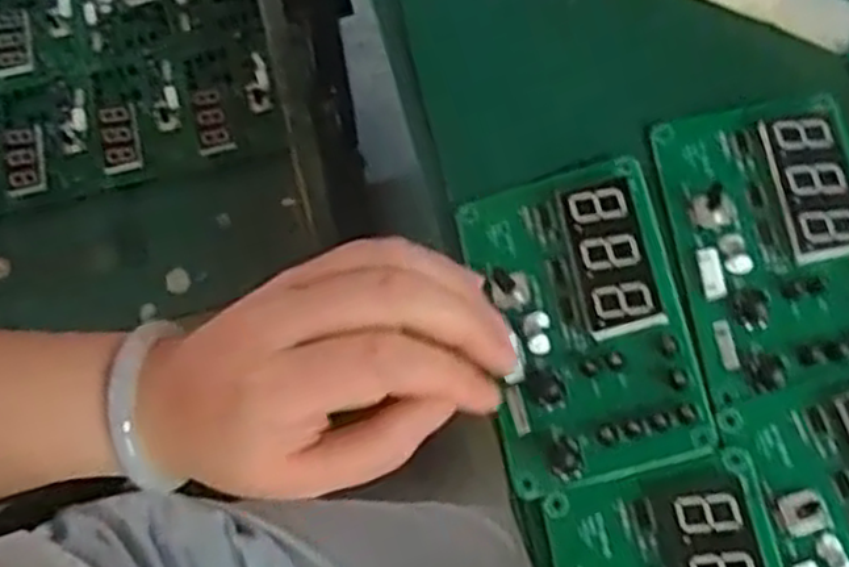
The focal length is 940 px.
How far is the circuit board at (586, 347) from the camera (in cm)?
35.6
